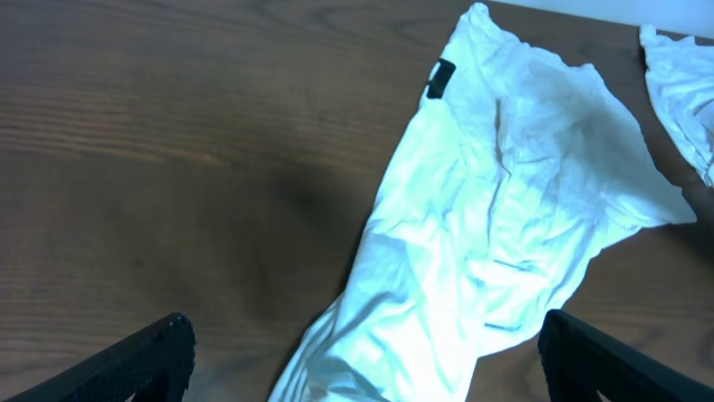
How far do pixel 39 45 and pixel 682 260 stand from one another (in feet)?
2.62

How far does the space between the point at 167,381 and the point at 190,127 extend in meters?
0.36

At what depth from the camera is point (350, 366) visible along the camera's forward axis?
0.29 metres

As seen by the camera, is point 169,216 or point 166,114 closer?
point 169,216

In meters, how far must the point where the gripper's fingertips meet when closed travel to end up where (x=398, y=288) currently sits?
0.26

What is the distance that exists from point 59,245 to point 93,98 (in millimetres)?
163

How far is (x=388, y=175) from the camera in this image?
41.4 cm

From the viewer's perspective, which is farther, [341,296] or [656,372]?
[341,296]

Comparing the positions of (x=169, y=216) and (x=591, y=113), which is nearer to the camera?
(x=169, y=216)

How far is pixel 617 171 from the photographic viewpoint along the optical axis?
490 mm

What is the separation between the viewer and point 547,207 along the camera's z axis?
1.448 feet

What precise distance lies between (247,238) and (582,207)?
40.3 centimetres

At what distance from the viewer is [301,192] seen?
0.38m

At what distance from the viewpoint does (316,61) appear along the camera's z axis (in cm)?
46.8

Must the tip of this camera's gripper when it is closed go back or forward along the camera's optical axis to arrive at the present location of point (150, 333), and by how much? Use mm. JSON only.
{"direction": "back", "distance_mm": 17}

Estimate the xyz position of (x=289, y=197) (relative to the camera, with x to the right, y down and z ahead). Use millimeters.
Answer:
(-74, -5, 379)

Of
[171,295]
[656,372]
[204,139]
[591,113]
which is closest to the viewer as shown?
[656,372]

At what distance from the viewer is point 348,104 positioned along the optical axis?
44.9 cm

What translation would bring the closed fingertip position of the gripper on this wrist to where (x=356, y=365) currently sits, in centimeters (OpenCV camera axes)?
(-0.2, 9.8, 19.5)

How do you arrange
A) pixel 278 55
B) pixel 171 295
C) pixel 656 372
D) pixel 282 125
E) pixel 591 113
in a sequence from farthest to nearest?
pixel 591 113 > pixel 278 55 > pixel 282 125 > pixel 171 295 > pixel 656 372

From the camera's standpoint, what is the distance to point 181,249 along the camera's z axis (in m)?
0.33

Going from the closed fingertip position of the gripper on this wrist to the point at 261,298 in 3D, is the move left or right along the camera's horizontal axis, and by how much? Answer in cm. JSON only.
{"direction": "left", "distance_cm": 8.9}

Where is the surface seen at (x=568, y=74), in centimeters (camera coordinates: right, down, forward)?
(31.7, -19.4, 54.7)

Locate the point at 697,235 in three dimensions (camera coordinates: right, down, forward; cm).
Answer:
(44.6, 4.4, 47.4)

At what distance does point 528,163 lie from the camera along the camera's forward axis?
46.6cm

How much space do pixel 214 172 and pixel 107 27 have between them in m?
0.24

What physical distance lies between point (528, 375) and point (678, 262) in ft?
0.89
